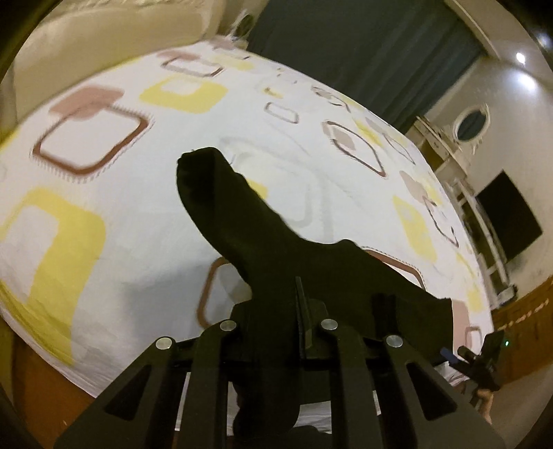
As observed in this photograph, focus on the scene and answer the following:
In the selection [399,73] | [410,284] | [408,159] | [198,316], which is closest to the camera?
[198,316]

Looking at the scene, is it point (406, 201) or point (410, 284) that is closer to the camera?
point (410, 284)

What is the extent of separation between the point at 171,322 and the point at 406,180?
0.886 metres

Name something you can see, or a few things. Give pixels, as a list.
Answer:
- black screen [508, 214]
- pants [263, 249]
- mirror [460, 138]

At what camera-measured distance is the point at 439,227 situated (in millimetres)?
643

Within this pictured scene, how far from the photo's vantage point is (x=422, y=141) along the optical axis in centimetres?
220.0

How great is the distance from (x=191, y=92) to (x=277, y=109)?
0.264 metres

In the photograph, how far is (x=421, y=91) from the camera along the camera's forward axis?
204.6 cm

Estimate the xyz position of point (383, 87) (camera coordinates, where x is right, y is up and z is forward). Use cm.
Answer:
(145.9, 198.4, 217.2)

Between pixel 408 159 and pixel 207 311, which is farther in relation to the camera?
pixel 408 159

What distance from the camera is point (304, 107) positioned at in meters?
0.692

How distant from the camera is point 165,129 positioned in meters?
0.336

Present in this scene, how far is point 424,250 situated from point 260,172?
1.594 feet

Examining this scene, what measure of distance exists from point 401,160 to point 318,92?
1.856ft

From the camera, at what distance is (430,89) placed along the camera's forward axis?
1963 millimetres

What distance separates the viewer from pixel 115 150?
0.259 metres

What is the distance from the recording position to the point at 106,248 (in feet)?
0.608

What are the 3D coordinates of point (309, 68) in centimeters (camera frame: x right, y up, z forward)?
(40.3, 209.1, 210.9)
